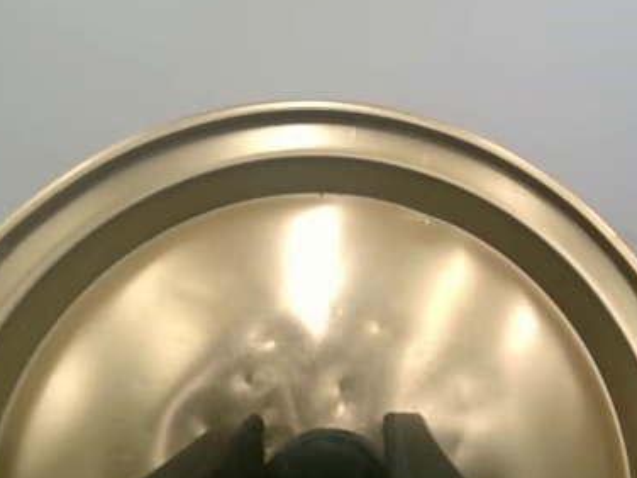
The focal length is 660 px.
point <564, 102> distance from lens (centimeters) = 39
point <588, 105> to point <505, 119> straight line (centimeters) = 5
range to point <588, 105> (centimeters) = 39
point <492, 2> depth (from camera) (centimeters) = 39
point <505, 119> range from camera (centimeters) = 39
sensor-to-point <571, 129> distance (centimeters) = 39
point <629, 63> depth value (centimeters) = 39
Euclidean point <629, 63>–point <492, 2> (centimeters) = 9
